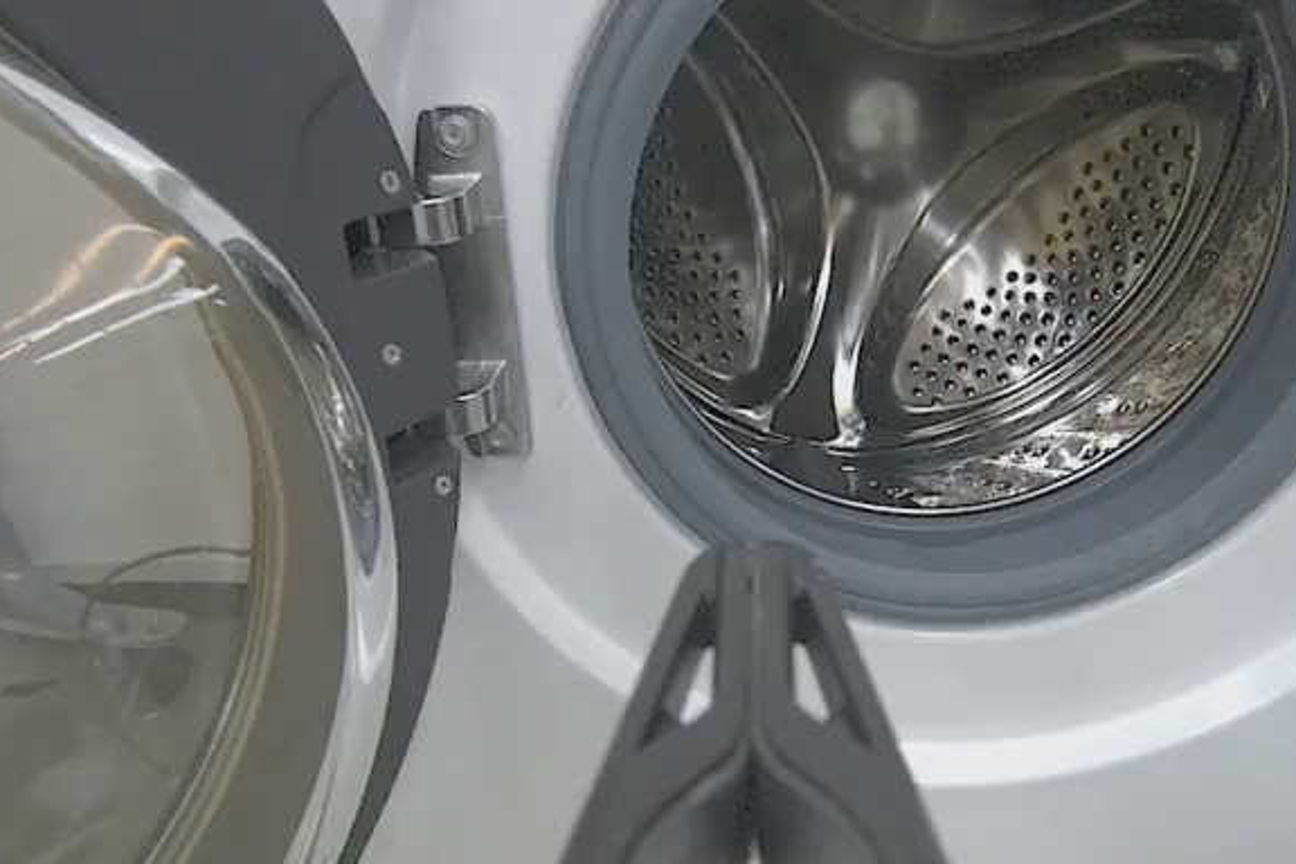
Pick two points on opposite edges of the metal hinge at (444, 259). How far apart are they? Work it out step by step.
Actual size: about 12.5 cm
Edge pixels: (428, 110), (466, 446)
Apparent size = sqrt((466 - 428)^2 + (446 - 110)^2) = 338 px
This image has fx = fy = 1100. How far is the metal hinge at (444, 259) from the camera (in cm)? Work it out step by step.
Distance from the camera = focal length * actual size / apparent size = 1100 * 12.5 / 338 = 40.7 cm
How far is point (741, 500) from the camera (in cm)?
48.2
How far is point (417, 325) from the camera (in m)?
0.384
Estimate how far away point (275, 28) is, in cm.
31.1
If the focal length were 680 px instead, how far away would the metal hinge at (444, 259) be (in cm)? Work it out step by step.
Distance from the camera = focal length * actual size / apparent size = 680 * 12.5 / 338 = 25.1 cm
